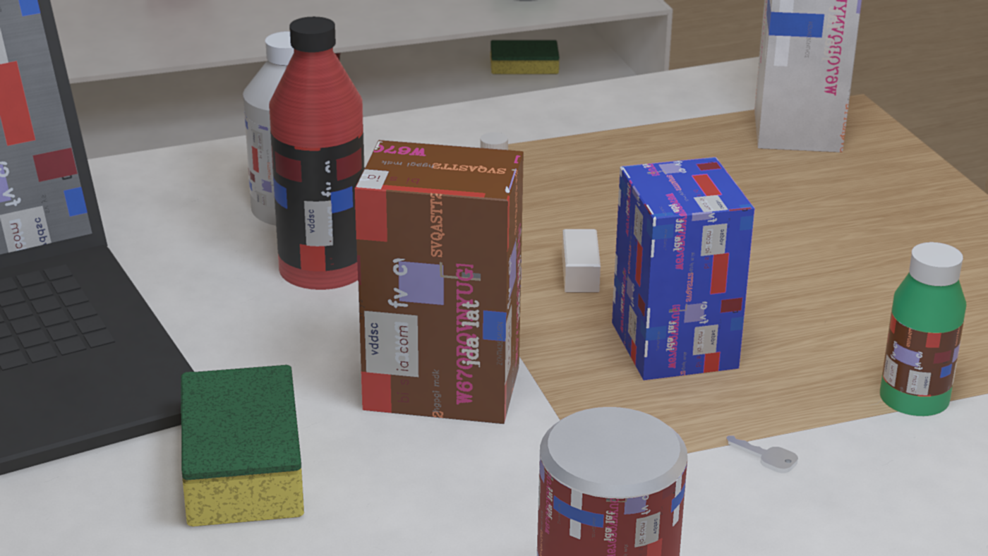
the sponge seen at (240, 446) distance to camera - 987 mm.
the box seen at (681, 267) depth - 1080 mm.
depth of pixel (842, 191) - 1346 mm.
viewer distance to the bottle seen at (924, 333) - 1057 mm.
